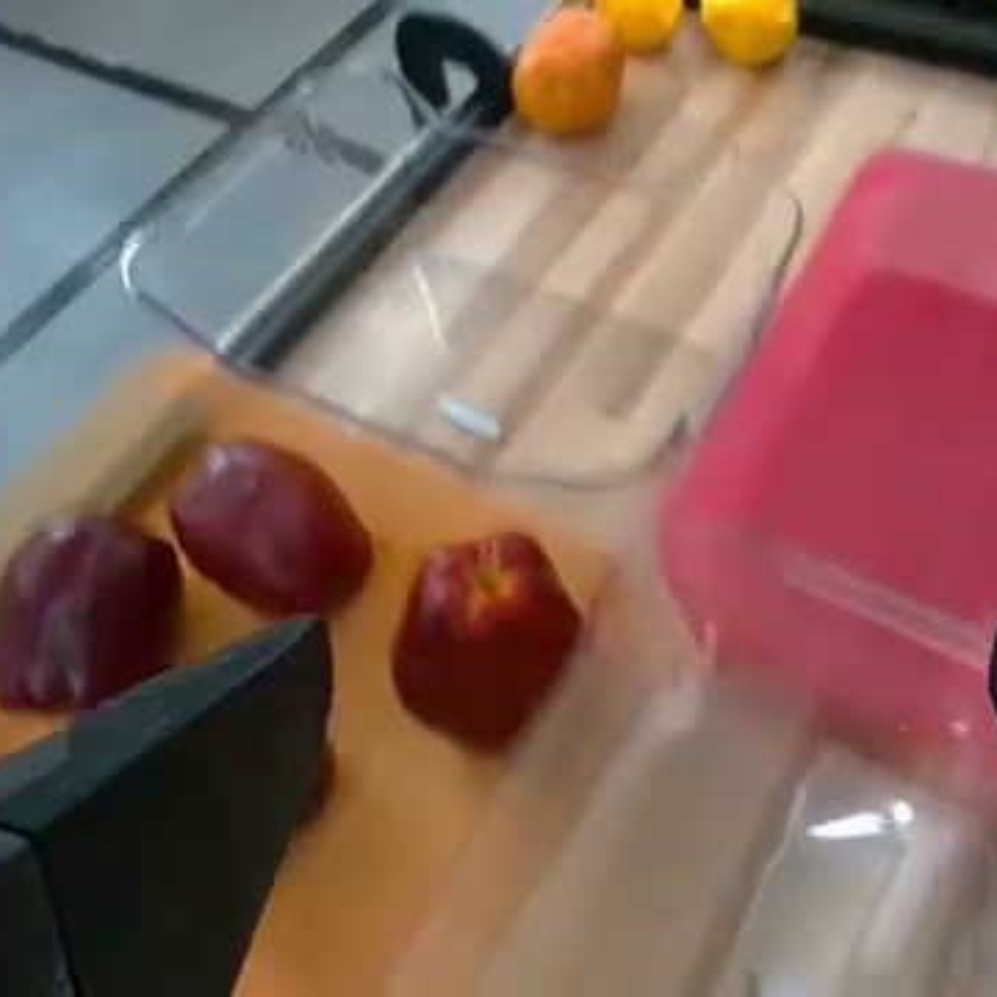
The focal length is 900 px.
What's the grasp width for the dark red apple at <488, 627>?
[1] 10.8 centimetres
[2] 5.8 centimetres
[2]
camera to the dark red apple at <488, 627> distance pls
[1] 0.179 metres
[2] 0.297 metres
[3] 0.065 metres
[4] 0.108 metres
[2]
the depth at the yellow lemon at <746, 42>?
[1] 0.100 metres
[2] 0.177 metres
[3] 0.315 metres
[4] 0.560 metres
[4]
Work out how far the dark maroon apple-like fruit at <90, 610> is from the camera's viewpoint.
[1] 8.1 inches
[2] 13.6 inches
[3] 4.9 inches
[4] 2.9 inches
[2]
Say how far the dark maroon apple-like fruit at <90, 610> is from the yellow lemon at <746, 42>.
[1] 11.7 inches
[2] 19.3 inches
[2]
